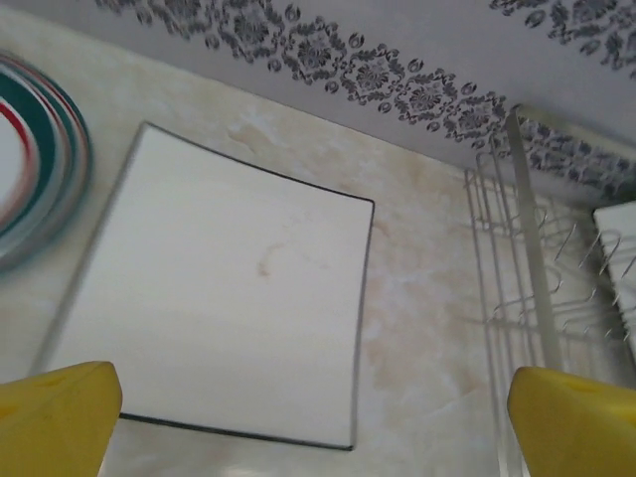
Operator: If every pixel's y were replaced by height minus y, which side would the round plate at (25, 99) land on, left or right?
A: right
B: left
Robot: B
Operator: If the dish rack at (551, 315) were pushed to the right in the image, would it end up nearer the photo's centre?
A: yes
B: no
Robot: B
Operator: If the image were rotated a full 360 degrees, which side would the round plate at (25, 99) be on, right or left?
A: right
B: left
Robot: B
